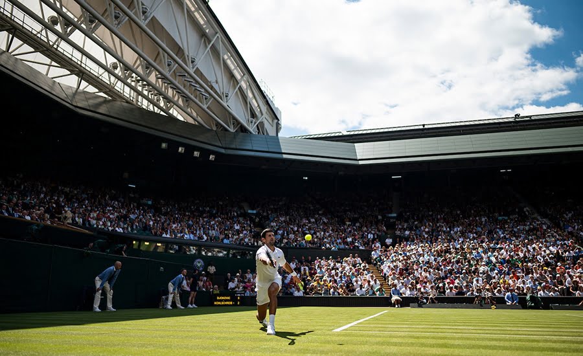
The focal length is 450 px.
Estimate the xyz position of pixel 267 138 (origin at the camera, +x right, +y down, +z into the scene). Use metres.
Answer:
(-1.90, -3.07, 35.03)

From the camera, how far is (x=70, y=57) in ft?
74.3

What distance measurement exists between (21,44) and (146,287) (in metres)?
13.7

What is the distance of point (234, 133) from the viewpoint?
34.0m

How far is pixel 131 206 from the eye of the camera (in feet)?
100

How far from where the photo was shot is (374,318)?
12414mm

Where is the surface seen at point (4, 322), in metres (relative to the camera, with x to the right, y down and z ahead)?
(-5.52, 2.77, 8.59)

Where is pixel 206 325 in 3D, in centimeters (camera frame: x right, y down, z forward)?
(-176, 306, 923)

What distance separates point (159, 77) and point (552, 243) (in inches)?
1047

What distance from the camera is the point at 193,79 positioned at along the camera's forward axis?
24.1m

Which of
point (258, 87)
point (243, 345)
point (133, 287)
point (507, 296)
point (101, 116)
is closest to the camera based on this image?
point (243, 345)

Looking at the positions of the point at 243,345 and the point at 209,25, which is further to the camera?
the point at 209,25

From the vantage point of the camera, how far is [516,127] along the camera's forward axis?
41562 mm

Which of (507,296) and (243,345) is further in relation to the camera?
(507,296)

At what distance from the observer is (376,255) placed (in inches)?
1260

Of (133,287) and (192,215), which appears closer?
(133,287)

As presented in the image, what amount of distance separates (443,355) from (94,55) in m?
26.3

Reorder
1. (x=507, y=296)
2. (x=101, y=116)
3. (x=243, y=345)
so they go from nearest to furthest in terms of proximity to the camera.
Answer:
(x=243, y=345)
(x=507, y=296)
(x=101, y=116)

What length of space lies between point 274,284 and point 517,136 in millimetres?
31144

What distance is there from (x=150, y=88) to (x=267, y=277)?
22729 mm

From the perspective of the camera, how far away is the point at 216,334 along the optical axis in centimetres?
726

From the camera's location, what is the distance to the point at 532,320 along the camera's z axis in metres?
11.6

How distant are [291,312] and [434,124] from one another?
33.6m
